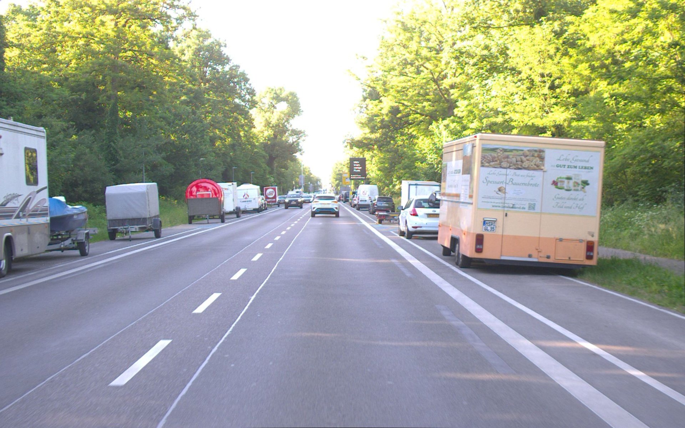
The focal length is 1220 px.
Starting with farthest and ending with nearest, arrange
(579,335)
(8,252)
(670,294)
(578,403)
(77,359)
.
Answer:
(8,252), (670,294), (579,335), (77,359), (578,403)

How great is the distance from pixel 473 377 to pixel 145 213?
3473cm

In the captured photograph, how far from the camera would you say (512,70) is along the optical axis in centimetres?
6113

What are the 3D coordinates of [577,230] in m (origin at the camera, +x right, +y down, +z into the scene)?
(4.59, 0.41, 23.67)

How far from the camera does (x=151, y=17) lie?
73.9m

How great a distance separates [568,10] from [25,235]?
41.2 metres

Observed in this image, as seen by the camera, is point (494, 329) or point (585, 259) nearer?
point (494, 329)

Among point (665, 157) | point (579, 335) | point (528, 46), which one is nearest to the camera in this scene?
point (579, 335)

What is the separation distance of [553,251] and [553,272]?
3.52ft

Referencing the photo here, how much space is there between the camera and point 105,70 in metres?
73.6

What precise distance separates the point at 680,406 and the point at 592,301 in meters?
9.13

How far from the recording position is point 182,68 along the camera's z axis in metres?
76.1

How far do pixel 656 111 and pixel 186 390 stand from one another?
29.9 m

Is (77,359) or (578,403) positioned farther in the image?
(77,359)

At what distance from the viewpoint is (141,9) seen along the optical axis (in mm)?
72284

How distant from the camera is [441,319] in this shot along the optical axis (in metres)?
14.7

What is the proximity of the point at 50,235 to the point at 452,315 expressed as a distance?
45.1 ft

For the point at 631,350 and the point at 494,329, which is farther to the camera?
the point at 494,329

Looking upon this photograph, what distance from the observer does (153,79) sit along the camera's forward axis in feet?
246

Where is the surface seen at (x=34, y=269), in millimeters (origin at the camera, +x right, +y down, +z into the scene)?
(-6362, 1242, 25467)

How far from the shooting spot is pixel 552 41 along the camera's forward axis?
57.1 metres

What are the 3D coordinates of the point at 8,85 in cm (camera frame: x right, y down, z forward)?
(-1515, -563, 5579)

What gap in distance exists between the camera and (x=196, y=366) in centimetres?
1072
